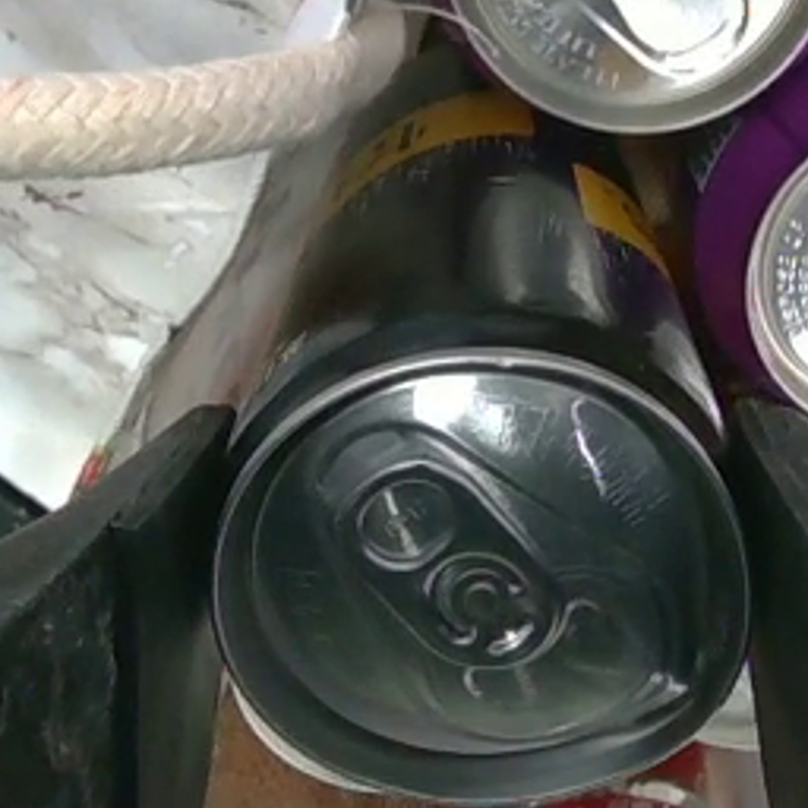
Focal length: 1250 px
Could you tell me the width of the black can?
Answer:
4.5 centimeters
